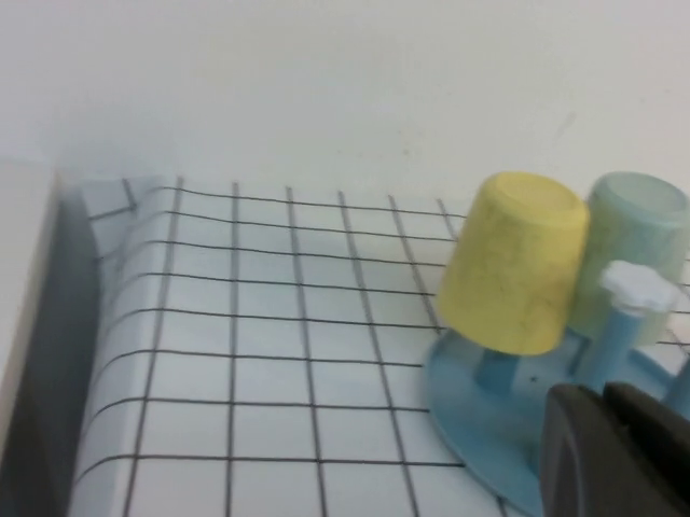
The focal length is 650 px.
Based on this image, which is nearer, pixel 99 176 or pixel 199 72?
pixel 199 72

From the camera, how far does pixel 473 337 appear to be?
1.252 feet

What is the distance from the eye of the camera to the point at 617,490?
3.05 inches

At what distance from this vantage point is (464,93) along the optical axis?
1.926 feet

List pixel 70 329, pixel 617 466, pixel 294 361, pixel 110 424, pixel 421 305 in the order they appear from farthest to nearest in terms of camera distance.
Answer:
pixel 70 329 > pixel 421 305 > pixel 294 361 > pixel 110 424 > pixel 617 466

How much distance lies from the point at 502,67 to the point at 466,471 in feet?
1.19

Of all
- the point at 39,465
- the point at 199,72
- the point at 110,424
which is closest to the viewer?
the point at 110,424

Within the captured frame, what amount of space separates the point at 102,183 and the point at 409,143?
0.28 metres

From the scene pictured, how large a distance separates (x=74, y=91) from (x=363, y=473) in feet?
1.30

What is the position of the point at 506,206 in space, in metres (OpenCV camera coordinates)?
(0.088, -0.033, 0.350)

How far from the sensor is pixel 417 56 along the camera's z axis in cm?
56.2

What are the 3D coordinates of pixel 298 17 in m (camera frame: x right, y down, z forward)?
(-0.035, -0.203, 0.531)

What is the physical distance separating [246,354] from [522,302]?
180 mm

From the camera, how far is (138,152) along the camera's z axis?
588 mm

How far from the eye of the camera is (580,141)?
2.069 feet

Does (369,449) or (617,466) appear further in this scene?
(369,449)

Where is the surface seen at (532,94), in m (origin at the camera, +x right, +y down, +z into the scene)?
(0.173, -0.158, 0.595)

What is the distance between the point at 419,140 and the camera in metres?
0.61

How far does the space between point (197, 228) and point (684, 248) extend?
35.7 cm

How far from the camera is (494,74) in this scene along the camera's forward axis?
579 mm

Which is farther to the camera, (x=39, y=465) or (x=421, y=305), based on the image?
(x=39, y=465)

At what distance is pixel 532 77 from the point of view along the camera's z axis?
23.01 inches

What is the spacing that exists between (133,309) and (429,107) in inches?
12.47
